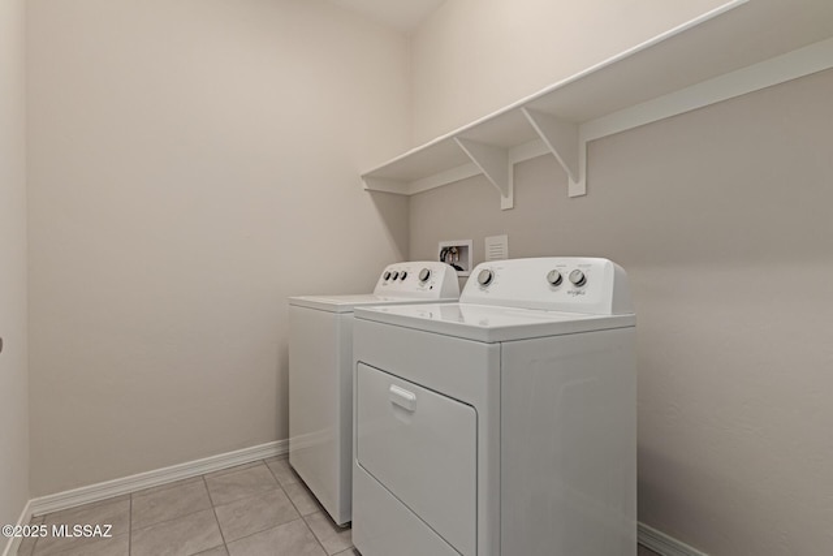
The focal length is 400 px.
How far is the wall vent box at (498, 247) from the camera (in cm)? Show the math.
Edges: (496, 235), (496, 260)
Real size: about 12.5 cm
Size in the image = 260 - 235 = 25 px
Distance = focal length * real size / size in the image = 400 * 12.5 / 25 = 200.0 cm
